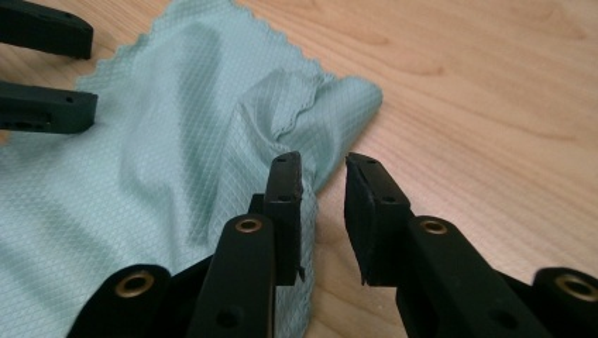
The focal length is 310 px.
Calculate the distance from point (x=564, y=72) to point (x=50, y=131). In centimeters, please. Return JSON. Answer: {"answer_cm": 25.2}
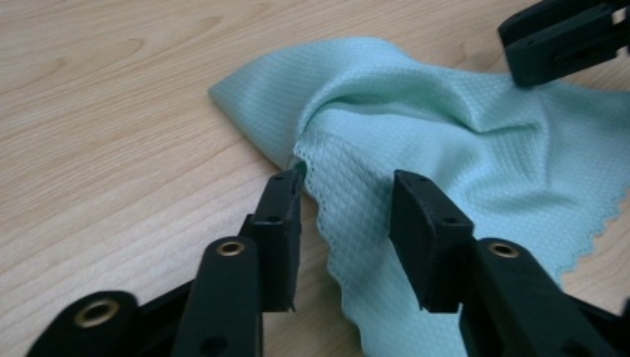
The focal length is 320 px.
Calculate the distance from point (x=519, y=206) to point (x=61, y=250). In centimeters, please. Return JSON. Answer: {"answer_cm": 19.9}
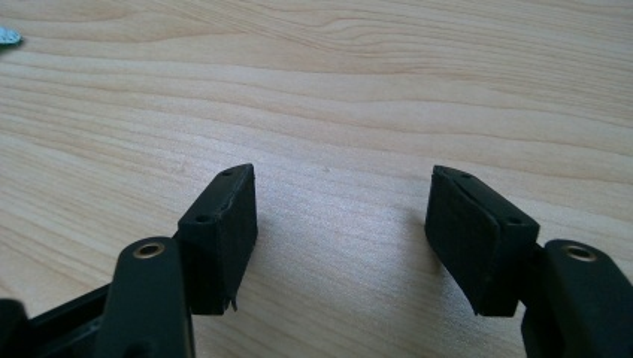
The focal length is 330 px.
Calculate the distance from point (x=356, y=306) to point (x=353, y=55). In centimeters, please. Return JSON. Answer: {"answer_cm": 10.8}
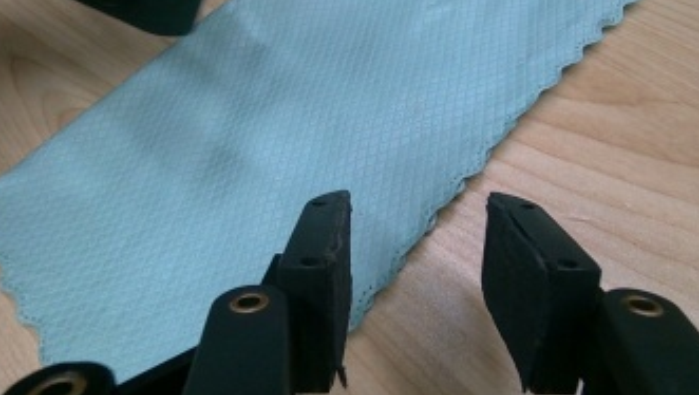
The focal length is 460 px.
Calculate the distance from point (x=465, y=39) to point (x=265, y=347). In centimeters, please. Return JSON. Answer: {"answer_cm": 13.9}
